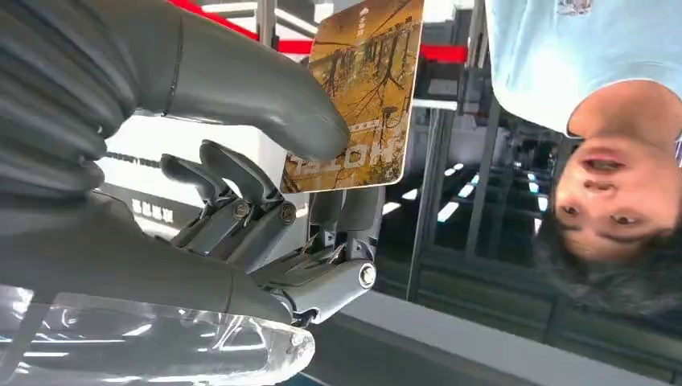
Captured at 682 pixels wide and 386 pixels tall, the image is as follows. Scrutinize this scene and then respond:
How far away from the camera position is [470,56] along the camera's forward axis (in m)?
1.218
